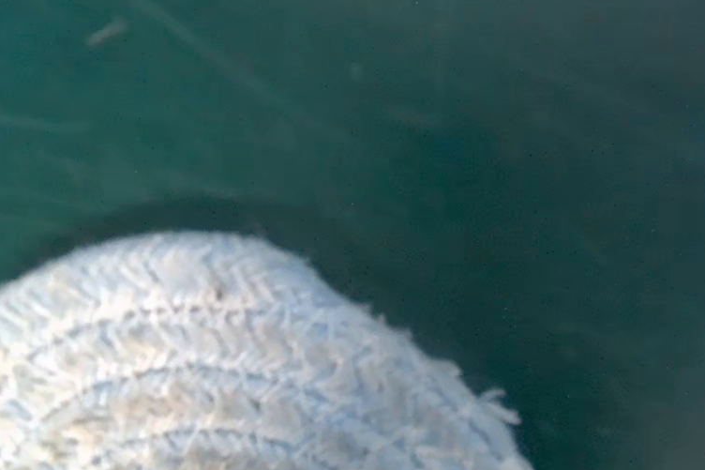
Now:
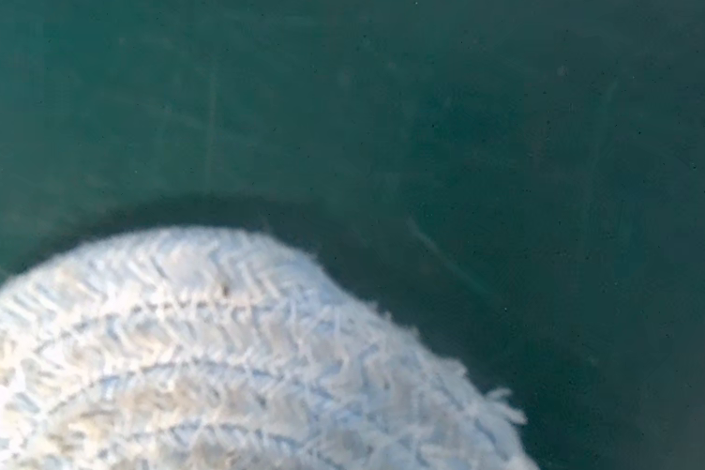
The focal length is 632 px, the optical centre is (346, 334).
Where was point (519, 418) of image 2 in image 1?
moved
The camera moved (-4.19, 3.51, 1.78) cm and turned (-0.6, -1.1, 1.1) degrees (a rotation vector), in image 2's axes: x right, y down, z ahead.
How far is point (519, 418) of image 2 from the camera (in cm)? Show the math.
Match in image 1: it moved, so can't triangulate
Depth ≈ 8.4 cm
